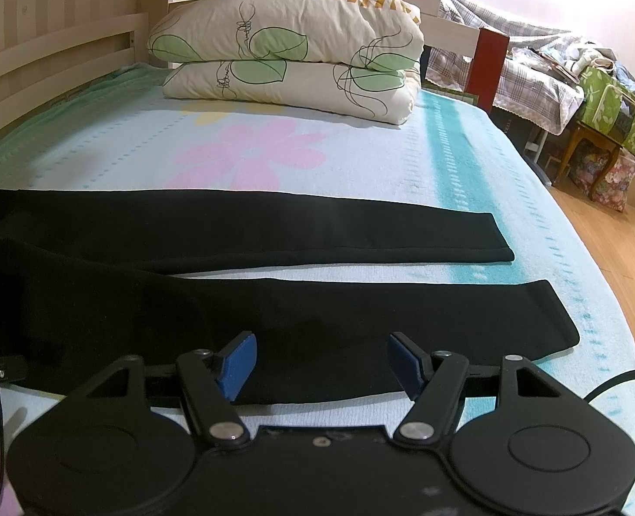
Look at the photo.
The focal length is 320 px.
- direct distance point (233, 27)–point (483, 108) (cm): 90.5
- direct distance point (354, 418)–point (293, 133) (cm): 51.1
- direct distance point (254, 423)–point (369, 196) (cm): 32.5
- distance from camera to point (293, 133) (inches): 22.7
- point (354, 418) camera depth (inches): 8.2
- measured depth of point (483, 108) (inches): 38.9
